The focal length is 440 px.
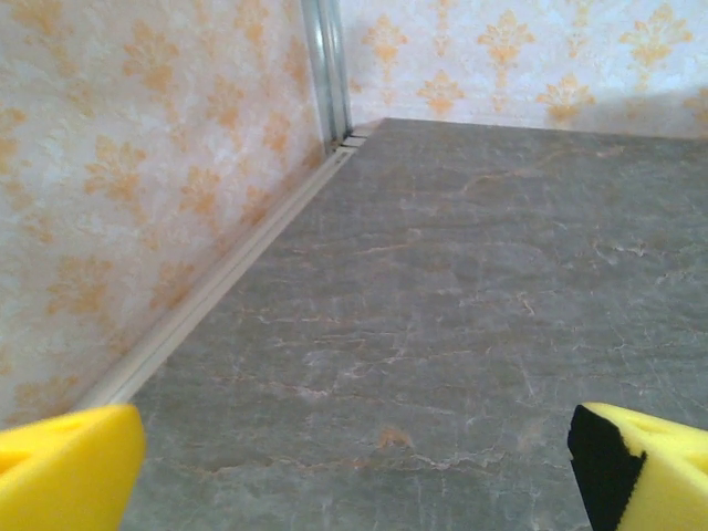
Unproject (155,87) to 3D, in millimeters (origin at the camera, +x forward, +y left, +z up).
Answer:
(355, 159, 147)

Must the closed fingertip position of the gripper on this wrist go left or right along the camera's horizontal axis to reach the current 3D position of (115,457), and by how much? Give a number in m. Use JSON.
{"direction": "left", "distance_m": 0.047}

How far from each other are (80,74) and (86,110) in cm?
2.3

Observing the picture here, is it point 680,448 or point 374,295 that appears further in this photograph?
point 374,295

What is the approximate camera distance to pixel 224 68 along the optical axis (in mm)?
422

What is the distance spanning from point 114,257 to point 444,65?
0.424 m

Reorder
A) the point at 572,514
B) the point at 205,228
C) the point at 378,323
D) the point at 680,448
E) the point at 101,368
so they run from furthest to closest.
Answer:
the point at 205,228 > the point at 101,368 > the point at 378,323 > the point at 572,514 > the point at 680,448

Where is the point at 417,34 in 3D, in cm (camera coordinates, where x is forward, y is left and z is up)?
(51.6, -8.2, 27.7)

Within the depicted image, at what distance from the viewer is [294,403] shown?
10.66 inches

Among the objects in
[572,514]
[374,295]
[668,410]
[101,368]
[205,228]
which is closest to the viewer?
[572,514]

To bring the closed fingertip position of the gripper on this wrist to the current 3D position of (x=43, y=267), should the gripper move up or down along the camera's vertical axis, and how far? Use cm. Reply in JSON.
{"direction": "up", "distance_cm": 3.4}

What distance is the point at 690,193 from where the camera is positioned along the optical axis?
1.270ft

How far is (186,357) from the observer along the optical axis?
0.310 metres

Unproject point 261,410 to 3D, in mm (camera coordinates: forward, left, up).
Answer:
(269, 54, -90)

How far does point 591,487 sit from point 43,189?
34.1cm

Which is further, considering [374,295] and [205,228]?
[205,228]

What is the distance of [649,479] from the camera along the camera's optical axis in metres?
0.069

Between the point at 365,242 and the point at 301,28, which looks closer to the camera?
the point at 365,242

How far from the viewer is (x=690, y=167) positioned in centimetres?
41.8

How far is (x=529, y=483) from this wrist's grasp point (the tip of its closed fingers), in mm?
171

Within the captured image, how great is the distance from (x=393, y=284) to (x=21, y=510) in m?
0.291

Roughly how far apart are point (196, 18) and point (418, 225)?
26.8 cm

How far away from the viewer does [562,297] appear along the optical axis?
31.1 centimetres

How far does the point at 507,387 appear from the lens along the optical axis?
26.2 centimetres

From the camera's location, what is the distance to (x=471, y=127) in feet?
1.778

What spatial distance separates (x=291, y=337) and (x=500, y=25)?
0.412 m

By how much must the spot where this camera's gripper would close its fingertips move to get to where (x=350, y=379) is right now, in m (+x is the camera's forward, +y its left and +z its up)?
(0.185, 0.000, -0.038)
